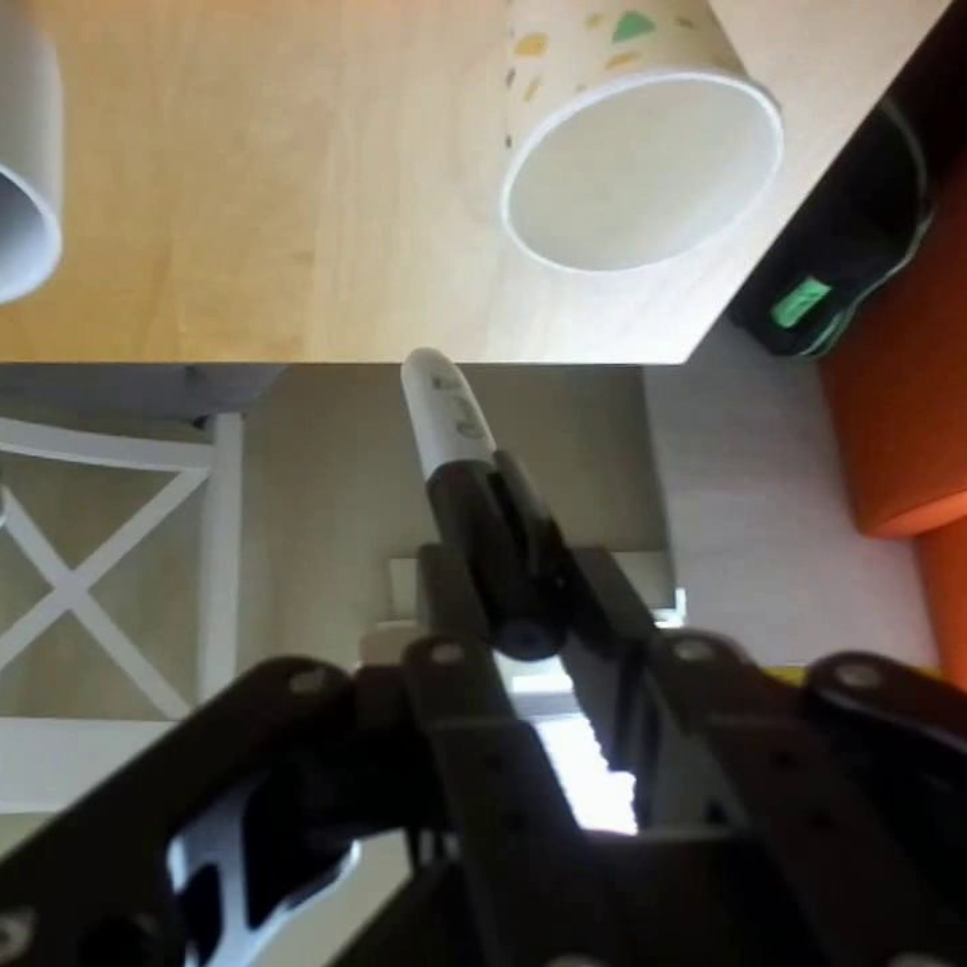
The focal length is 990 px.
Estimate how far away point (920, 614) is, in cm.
129.9
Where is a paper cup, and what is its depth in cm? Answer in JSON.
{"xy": [642, 143], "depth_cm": 34.2}
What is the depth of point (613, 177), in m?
0.345
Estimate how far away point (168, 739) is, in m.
0.108
